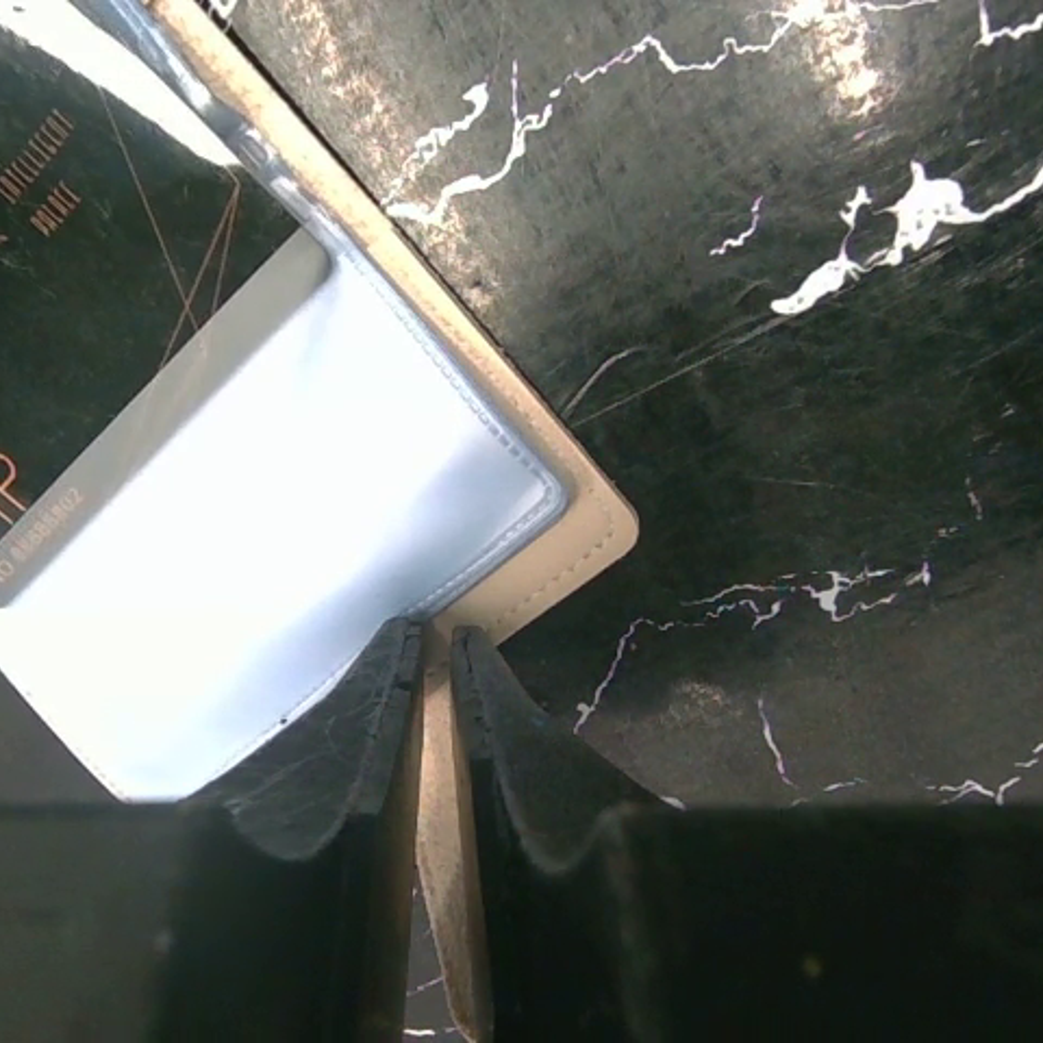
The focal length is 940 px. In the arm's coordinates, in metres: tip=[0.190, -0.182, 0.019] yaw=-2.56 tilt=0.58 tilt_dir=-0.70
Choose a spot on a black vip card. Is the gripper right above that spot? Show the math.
Black vip card: at (11, 327)
Where the gripper would land: (435, 635)
Error right in the image ≈ -0.065 m
Error up in the image ≈ 0.049 m
Image right, in the arm's axes = (cos(yaw), sin(yaw)) = (cos(-2.56), sin(-2.56)) = (-0.836, -0.549)
Image up, in the arm's axes = (-sin(yaw), cos(yaw)) = (0.549, -0.836)
Move = error right × image right + error up × image up = -0.065 × (-0.836, -0.549) + 0.049 × (0.549, -0.836) = (0.081, -0.005) m
New position = tip + move = (0.190, -0.182) + (0.081, -0.005) = (0.271, -0.187) m
Length of the move = √(0.081² + (-0.005)²) = 0.081 m
Lined up (within 0.02 m)? 0.081 ≥ 0.02, so no
